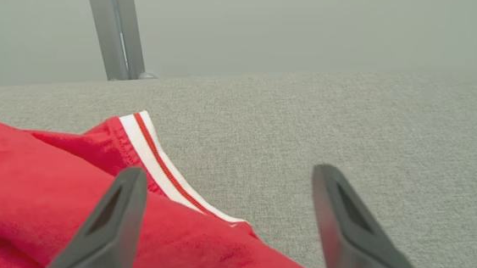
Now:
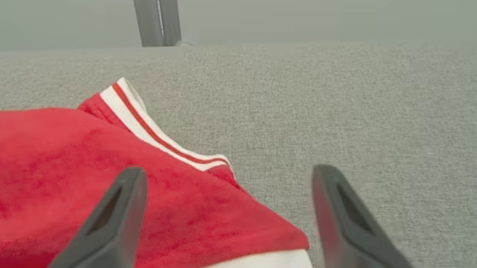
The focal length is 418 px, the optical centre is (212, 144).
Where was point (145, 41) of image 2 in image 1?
[110, 75]
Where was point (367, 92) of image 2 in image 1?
[302, 116]
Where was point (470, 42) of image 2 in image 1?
[396, 70]
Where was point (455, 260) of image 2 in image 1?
hidden
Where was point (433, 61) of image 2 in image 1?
[361, 88]
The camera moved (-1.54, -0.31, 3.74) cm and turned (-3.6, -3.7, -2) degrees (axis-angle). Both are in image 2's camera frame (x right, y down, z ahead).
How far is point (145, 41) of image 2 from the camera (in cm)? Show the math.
In image 1: (110, 75)
Lens distortion: small
Corrected for the turn = (110, 75) rotated by (3.6, 3.7, 2) degrees = (140, 46)
Shift in x = 140 - 145 = -5 px, too small to triangulate
Estimated depth: about 73.8 cm
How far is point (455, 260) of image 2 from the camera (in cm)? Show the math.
In image 1: hidden, so can't triangulate
Estimated depth: about 18.9 cm
